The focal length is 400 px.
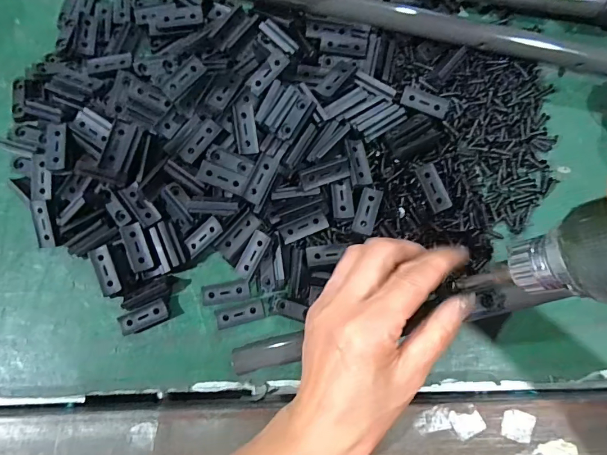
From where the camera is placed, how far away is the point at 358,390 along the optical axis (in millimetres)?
202

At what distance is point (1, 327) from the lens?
0.293 meters

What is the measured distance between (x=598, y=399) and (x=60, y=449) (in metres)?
0.360

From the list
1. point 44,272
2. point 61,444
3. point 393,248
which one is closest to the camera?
point 393,248

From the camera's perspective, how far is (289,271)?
0.954 ft

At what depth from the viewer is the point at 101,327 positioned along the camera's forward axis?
29.1 cm

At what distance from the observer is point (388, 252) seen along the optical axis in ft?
0.760

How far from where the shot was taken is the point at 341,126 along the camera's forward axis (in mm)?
291

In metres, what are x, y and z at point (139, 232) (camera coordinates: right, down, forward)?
(-0.117, 0.004, 0.285)

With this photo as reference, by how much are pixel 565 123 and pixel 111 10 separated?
373mm

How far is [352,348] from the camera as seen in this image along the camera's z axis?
0.201m

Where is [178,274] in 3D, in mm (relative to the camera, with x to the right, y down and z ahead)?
(-92, 35, 295)

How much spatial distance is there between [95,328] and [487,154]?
0.319 m

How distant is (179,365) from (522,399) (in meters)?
0.238

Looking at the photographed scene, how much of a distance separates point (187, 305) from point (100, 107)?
16.4 centimetres

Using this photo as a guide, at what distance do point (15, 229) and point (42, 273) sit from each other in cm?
4.3

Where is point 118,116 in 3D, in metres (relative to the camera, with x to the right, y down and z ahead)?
(-0.136, -0.082, 0.294)

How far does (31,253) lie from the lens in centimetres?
30.3

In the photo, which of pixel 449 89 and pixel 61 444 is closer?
pixel 61 444

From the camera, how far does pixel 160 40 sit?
320 mm

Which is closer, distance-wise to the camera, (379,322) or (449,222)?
(379,322)

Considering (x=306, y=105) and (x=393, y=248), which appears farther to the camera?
(x=306, y=105)

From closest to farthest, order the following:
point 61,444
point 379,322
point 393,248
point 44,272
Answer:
1. point 379,322
2. point 393,248
3. point 61,444
4. point 44,272
